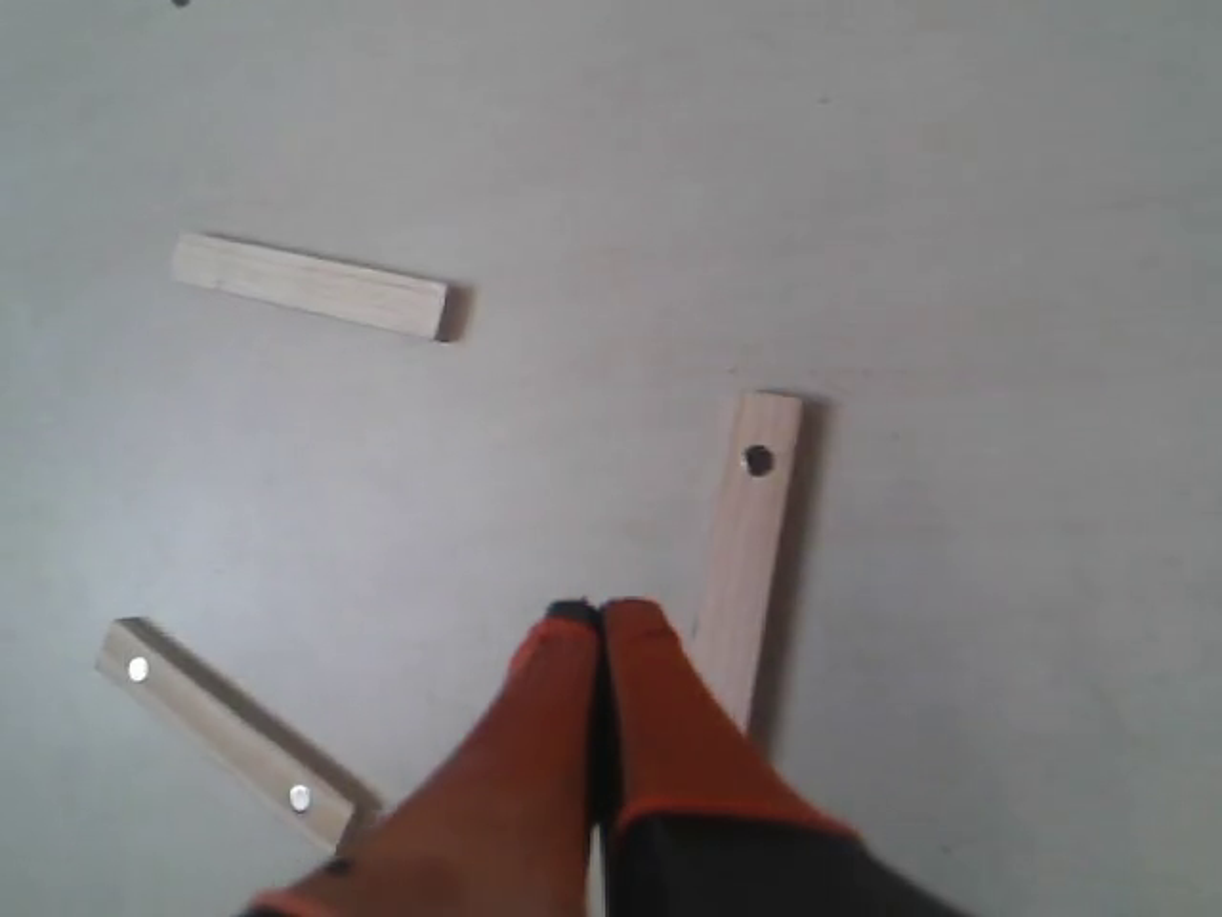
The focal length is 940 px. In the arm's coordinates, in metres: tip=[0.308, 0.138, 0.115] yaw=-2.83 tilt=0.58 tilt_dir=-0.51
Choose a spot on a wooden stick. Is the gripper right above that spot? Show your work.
Wooden stick: pixel (728, 639)
Going straight down, the gripper lands at: (808, 571)
Error right in the image ≈ -0.021 m
Error up in the image ≈ -0.019 m
Image right, in the arm's axes = (cos(yaw), sin(yaw)) = (cos(-2.83), sin(-2.83)) = (-0.952, -0.307)
Image up, in the arm's axes = (-sin(yaw), cos(yaw)) = (0.307, -0.952)
Move = error right × image right + error up × image up = -0.021 × (-0.952, -0.307) + (-0.019) × (0.307, -0.952) = (0.014, 0.025) m
New position = tip + move = (0.308, 0.138) + (0.014, 0.025) = (0.322, 0.163) m
Distance to move = √(0.014² + 0.025²) = 0.029 m
Lined up (within 0.02 m)? 0.029 ≥ 0.02, so no
